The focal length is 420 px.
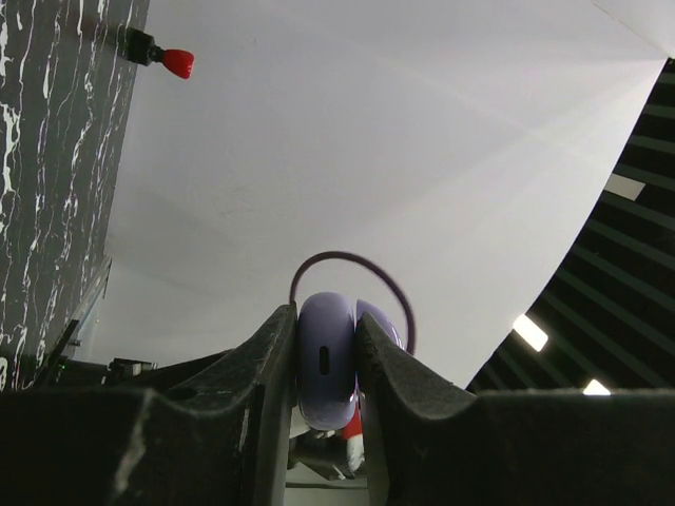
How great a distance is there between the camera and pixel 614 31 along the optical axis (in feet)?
2.553

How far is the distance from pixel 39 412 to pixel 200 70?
0.720m

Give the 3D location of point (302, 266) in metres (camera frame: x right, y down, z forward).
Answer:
(-0.056, 0.022, 0.845)

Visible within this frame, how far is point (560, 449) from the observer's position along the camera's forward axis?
31 mm

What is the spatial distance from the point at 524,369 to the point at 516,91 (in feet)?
6.433

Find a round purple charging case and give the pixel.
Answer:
(325, 359)

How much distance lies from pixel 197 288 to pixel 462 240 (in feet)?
1.851

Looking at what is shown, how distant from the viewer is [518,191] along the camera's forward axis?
2.869ft

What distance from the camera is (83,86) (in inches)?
15.14

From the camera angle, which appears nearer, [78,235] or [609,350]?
[78,235]

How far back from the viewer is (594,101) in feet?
2.720

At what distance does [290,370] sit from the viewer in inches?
3.30

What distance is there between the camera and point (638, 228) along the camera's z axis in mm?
1944

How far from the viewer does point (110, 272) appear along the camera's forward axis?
773 millimetres

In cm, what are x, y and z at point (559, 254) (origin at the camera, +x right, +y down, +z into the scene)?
(54.3, -0.2, 97.1)

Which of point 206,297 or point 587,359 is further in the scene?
point 587,359

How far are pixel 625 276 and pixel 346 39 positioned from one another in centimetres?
191.4

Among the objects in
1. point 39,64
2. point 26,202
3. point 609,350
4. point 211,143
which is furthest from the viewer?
point 609,350
